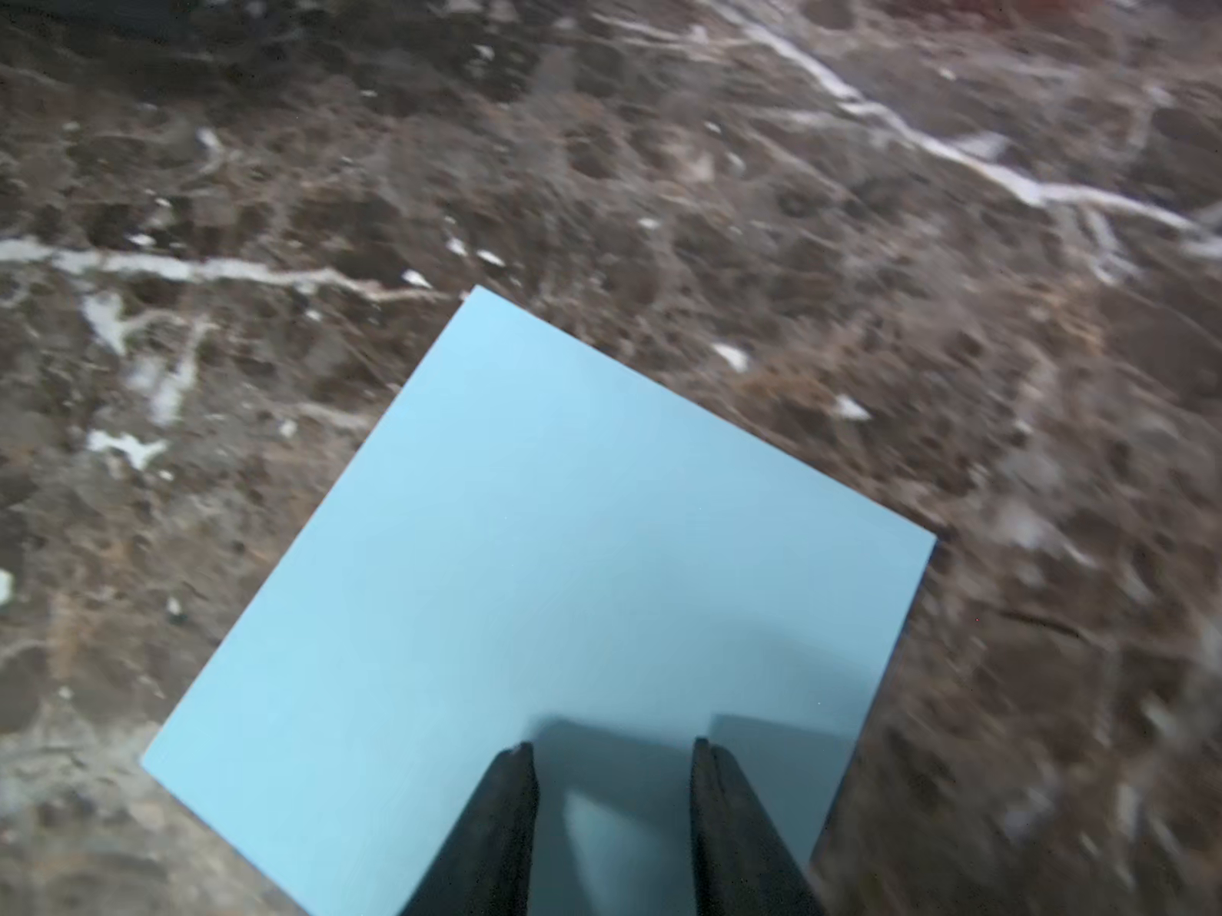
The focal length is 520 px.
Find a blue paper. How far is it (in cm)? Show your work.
Location: (568, 571)
Opposite edges: (292, 545), (817, 833)
Apparent size = √((817 − 292)² + (833 − 545)²) = 599 px
Physical size ≈ 12.2 cm
Distance = focal length × physical size / apparent size = 520 × 12.2 / 599 = 10.6 cm
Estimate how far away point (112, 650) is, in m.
0.111
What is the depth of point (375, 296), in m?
0.133
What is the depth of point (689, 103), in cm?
14.7
